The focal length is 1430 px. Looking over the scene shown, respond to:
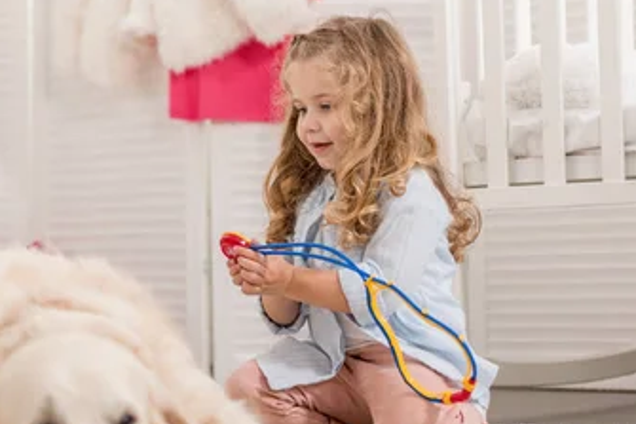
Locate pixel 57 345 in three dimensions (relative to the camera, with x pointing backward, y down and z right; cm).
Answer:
(-155, 15, -29)

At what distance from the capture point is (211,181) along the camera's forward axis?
3.88 meters

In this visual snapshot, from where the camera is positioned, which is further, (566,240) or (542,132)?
(566,240)

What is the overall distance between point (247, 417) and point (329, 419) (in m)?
0.78

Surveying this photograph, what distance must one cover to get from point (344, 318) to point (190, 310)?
4.74 feet

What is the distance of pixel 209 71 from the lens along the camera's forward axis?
149 inches

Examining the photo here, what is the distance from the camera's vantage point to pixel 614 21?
2820 millimetres

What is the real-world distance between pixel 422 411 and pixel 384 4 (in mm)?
1872

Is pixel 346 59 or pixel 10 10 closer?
pixel 346 59

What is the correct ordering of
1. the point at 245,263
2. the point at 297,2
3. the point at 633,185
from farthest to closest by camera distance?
the point at 297,2, the point at 633,185, the point at 245,263

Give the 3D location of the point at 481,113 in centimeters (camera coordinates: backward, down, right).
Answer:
(-301, -21, 34)

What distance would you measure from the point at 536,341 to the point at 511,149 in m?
1.19

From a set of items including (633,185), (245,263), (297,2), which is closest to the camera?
(245,263)

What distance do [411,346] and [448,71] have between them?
851 millimetres

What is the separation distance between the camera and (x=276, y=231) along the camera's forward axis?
2551 millimetres

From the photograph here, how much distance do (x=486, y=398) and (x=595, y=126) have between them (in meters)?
0.67

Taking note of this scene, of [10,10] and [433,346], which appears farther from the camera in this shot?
[10,10]

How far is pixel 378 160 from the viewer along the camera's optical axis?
2.40 meters

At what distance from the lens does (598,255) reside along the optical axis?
3916 mm

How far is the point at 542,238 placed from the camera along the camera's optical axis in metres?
4.01

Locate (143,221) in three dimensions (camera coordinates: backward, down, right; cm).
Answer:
(-400, 3, -49)

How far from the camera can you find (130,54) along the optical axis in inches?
154

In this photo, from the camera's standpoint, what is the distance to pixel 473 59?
300cm
